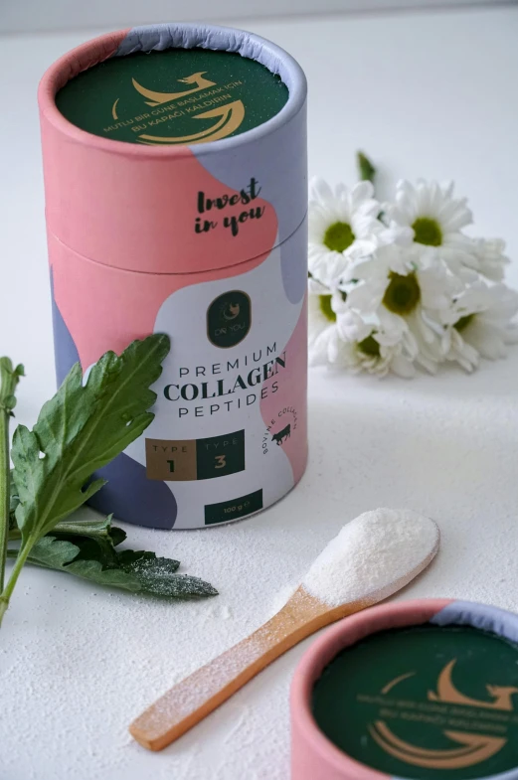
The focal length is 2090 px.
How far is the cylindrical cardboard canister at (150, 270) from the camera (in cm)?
61.7
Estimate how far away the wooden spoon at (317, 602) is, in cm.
59.7
